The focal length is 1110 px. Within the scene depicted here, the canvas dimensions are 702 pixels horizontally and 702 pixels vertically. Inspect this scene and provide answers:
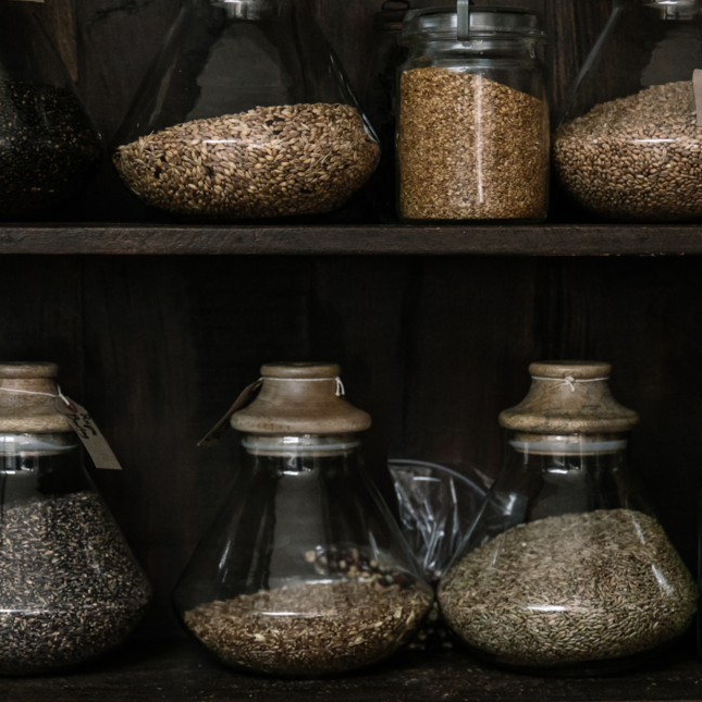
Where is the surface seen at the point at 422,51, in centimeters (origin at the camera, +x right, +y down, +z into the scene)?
(6, -27, 99)

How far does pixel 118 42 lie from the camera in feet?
3.75

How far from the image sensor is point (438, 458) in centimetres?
120

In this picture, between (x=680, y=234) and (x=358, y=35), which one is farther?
(x=358, y=35)

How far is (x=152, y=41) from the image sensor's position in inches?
45.0

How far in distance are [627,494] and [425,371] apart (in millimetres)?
268

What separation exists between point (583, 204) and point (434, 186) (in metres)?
0.15

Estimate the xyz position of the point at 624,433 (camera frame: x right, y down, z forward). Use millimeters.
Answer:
(250, 76, 1023)

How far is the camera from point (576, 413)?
1.01m

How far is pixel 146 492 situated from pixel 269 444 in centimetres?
23

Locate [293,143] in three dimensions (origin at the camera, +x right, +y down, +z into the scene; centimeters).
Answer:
(-5, -17, 92)

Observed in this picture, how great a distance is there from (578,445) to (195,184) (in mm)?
415

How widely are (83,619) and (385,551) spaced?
0.90 ft

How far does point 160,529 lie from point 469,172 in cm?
52

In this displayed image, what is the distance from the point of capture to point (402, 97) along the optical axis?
1.00 m

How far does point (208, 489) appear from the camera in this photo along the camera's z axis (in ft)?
3.89

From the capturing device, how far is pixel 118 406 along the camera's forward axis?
1176mm

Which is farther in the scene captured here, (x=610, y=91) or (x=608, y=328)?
(x=608, y=328)

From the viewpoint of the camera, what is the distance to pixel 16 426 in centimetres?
99

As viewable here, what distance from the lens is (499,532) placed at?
1015 mm
